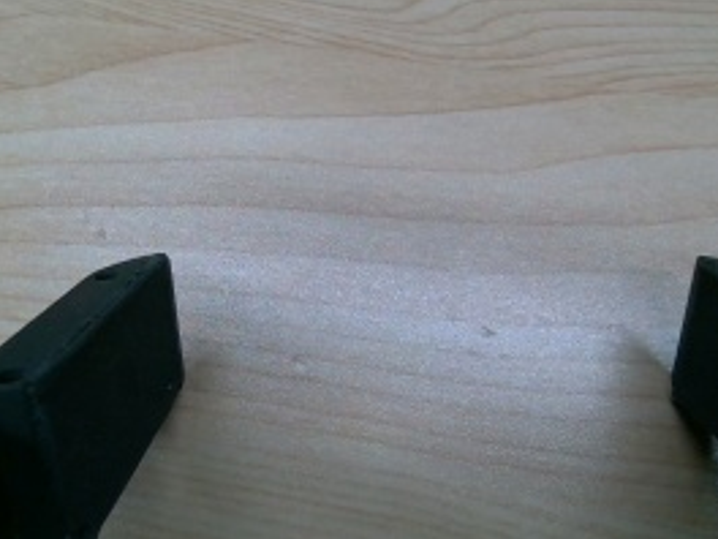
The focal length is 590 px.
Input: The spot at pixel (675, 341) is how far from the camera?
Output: Around 0.101 m.
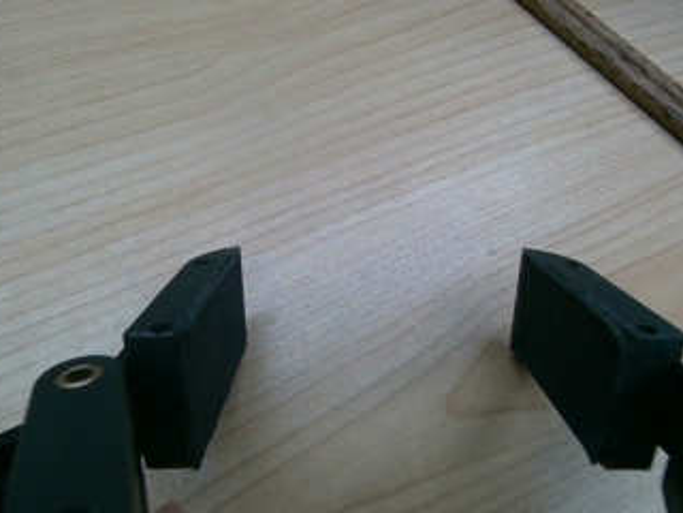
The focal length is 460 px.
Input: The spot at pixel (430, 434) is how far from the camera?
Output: Around 0.098 m.
